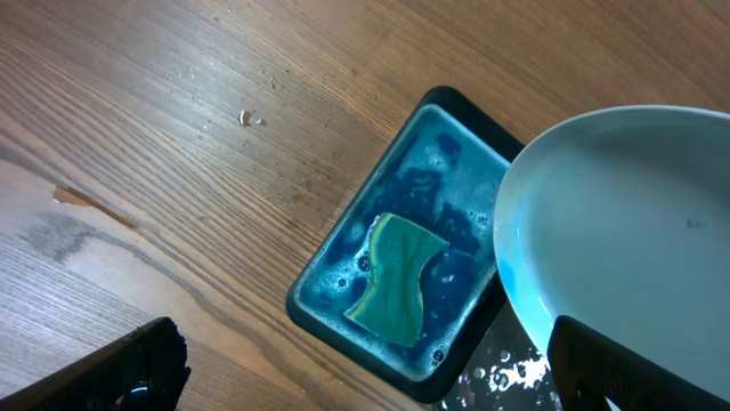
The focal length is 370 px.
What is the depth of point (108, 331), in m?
0.340
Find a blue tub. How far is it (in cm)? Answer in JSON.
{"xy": [342, 246], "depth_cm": 37.3}
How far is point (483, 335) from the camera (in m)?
0.396
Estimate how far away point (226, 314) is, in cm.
35.8
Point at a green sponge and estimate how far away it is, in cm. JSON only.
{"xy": [397, 280], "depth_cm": 37.4}
